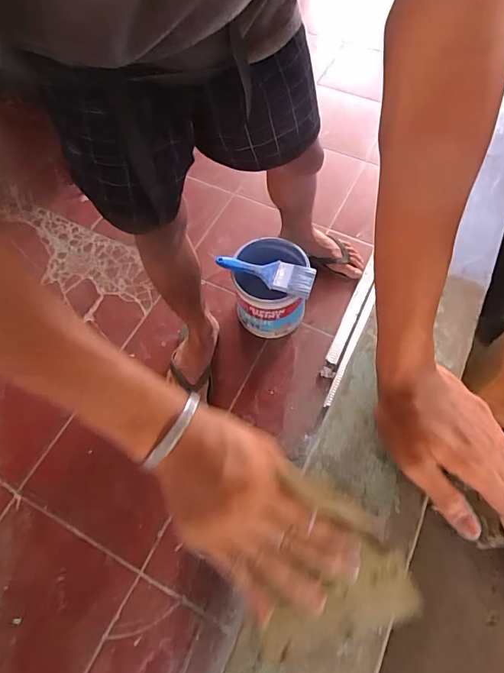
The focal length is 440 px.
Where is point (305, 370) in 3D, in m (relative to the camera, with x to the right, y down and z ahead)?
(0.136, 0.077, 1.105)

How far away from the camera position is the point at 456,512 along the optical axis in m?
0.342

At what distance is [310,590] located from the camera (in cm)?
34.0

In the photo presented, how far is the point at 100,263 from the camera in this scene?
1.293 metres

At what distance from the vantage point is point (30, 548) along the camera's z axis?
994mm

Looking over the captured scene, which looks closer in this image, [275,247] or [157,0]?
[157,0]

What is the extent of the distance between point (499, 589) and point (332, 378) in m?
0.532

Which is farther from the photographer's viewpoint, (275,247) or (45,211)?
(45,211)

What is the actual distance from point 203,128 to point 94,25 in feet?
1.141

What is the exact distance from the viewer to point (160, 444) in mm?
343

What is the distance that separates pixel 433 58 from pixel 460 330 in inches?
10.55

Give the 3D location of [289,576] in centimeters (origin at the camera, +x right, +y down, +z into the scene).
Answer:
(2.8, 17.1, 34.2)

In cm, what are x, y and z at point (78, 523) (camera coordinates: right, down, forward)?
(-36.2, 38.4, 99.6)

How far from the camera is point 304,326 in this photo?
1.152m

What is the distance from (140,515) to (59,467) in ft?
0.730

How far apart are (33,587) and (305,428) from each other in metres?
0.637

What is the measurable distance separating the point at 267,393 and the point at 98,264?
2.086 feet

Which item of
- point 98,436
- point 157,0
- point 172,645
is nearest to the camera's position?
point 157,0

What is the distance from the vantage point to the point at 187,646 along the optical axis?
0.909 m

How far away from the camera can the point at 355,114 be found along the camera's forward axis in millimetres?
1528

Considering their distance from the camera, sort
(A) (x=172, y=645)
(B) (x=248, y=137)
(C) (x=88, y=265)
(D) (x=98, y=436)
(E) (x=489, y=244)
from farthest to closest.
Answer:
1. (C) (x=88, y=265)
2. (D) (x=98, y=436)
3. (A) (x=172, y=645)
4. (B) (x=248, y=137)
5. (E) (x=489, y=244)

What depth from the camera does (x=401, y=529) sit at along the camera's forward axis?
35.7 centimetres
